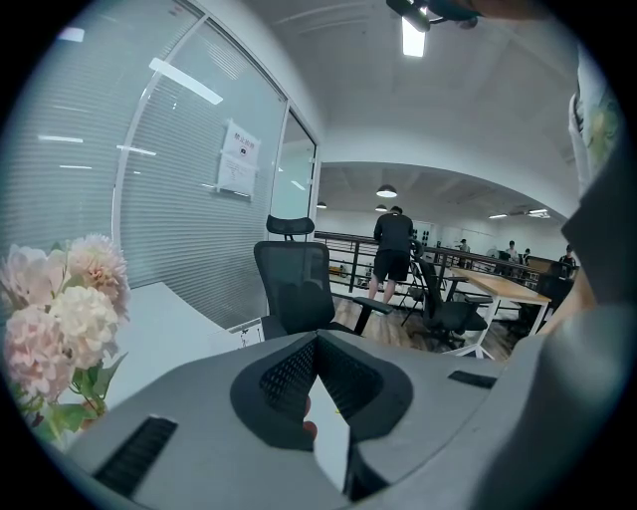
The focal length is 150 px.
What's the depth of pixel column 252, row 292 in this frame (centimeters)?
Approximately 127.7 cm.
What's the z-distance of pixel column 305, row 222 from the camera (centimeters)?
Approximately 112.6 cm.
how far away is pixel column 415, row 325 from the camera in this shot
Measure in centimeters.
Approximately 175.1 cm.
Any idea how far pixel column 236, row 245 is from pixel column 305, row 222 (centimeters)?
Approximately 55.0 cm.
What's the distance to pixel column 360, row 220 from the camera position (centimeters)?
Approximately 516.6 cm.
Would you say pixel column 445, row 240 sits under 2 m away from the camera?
Nope.
